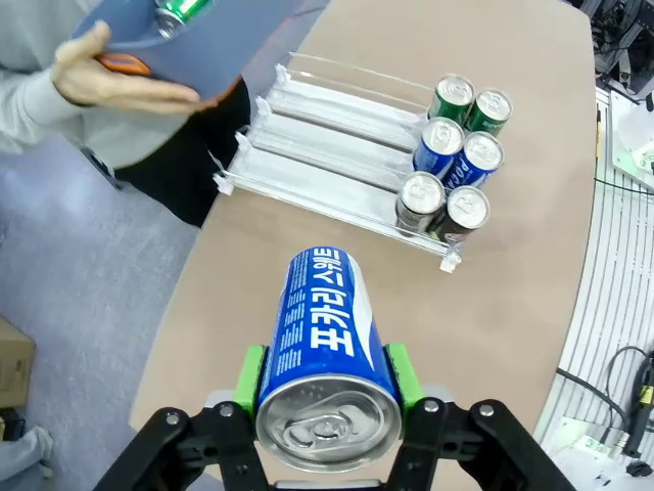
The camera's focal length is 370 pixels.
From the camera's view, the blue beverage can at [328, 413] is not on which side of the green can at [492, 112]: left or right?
right
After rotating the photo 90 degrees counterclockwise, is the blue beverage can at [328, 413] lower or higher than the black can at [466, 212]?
lower
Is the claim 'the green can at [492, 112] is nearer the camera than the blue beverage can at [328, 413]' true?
no
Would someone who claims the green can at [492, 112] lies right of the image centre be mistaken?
no
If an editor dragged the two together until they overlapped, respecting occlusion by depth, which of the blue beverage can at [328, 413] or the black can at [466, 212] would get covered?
the black can
